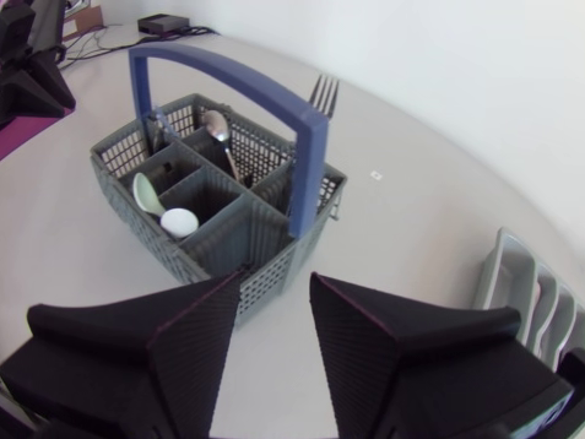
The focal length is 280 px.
width across the white spoon near x=179, y=221 (meters) = 0.024
the pale green spoon near x=146, y=194 to the white spoon near x=179, y=221 dist (meters) = 0.040
